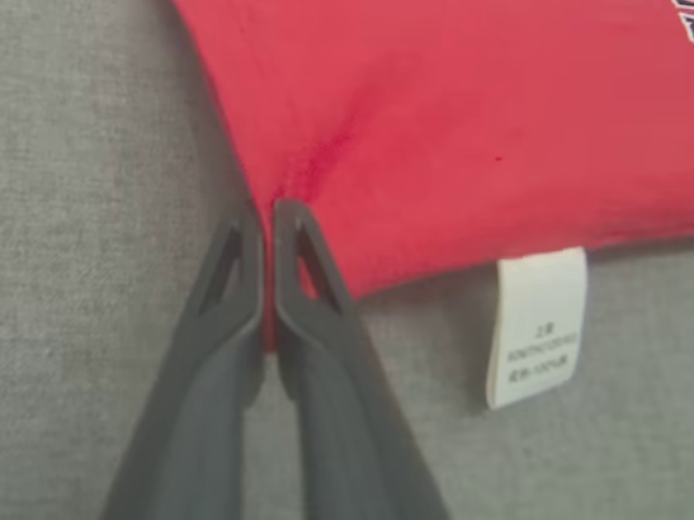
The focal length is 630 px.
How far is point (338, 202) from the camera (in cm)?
12.9
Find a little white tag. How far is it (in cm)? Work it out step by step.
Position in the image: (537, 325)
Opposite edges: (531, 396), (544, 254)
Apparent span = √((544 - 531)² + (396 - 254)²) = 143 px
True span ≈ 2.9 cm
Distance from the camera = focal length × true span / apparent span = 630 × 2.9 / 143 = 12.8 cm
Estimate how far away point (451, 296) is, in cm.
14.9
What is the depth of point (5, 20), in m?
0.151
